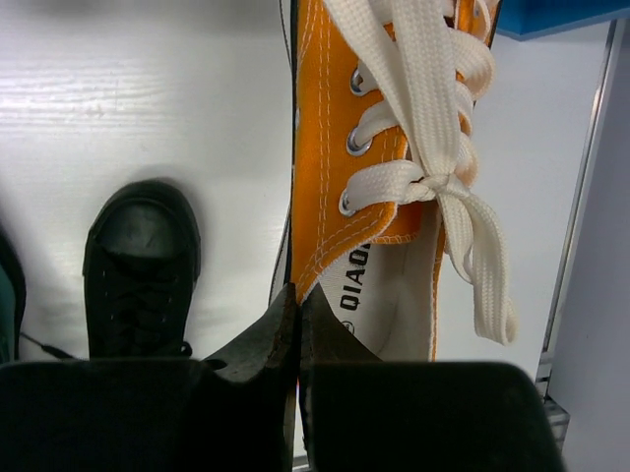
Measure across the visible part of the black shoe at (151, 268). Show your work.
True span ≈ 8.8 cm
Opposite edges: (83, 270), (199, 268)
Span in the image = √((199 − 83)² + (270 − 268)²) = 116 px
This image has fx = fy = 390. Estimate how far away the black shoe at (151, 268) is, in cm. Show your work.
Depth = focal length × true span / span in the image = 390 × 8.8 / 116 = 29.6 cm
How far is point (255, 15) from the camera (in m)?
0.300
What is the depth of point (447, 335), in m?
0.439
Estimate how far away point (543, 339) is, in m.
0.480
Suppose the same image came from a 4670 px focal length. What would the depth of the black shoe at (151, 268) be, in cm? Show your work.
Depth = focal length × true span / span in the image = 4670 × 8.8 / 116 = 354.3 cm
